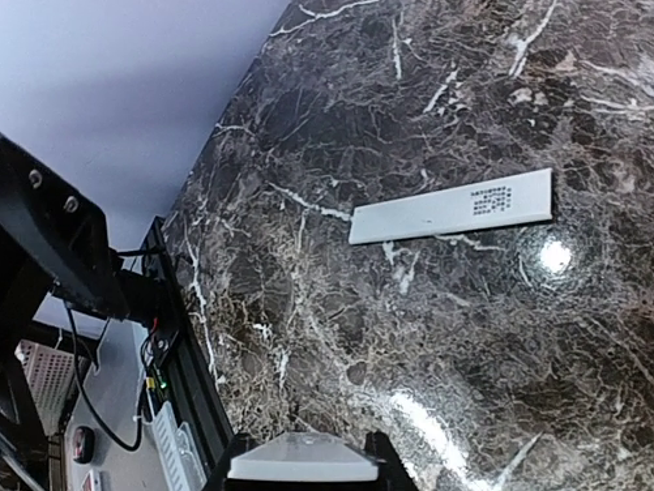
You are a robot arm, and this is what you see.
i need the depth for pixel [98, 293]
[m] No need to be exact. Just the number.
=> 0.12
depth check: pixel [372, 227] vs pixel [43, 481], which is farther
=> pixel [43, 481]
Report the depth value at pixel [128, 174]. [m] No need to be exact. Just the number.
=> 0.67
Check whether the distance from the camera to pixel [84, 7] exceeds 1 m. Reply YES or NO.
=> NO
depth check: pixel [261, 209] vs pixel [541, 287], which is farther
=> pixel [261, 209]
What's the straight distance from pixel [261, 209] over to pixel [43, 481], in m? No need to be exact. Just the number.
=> 3.66
